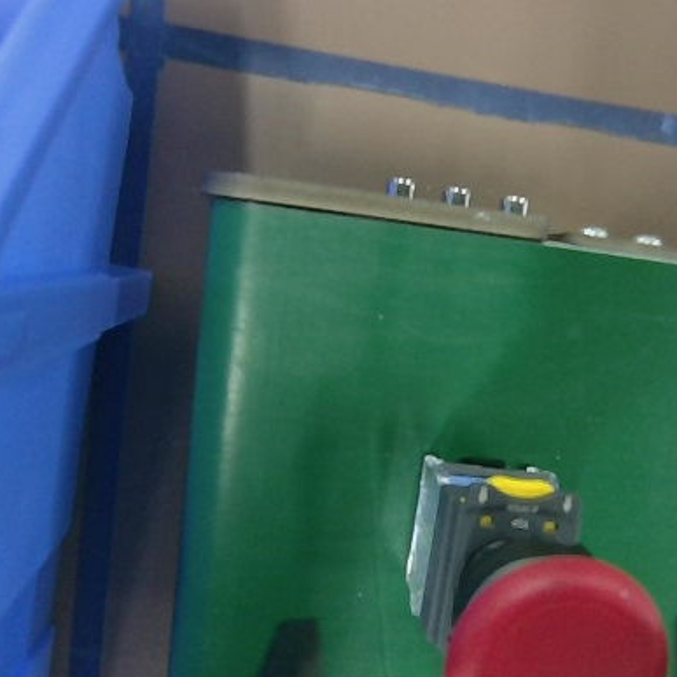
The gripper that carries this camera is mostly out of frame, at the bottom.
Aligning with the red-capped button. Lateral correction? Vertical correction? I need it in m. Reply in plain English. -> 0.009 m right and 0.010 m up should do it.
